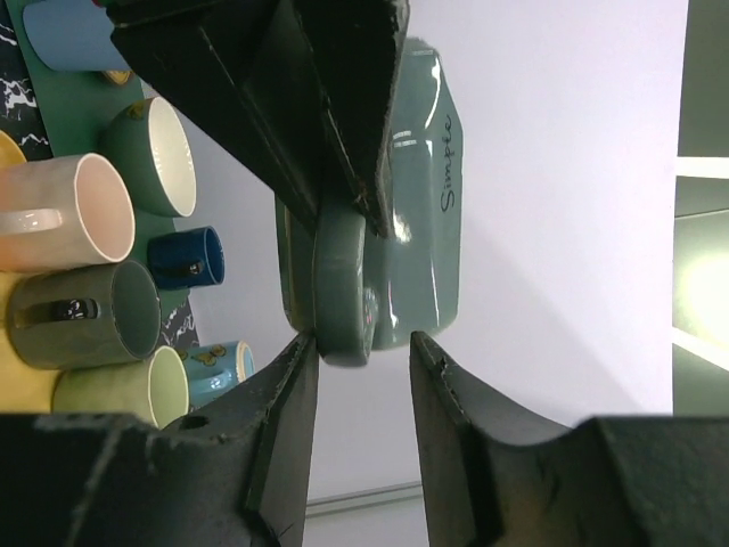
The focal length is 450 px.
Poking the handle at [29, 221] so it moves away from the image's vertical centre line: right or left side?

right

Would you be wrong to say the handle is in neither the centre nor the right of the picture?

no

Is it false that the mug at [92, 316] sits left of the photo's centre?

no

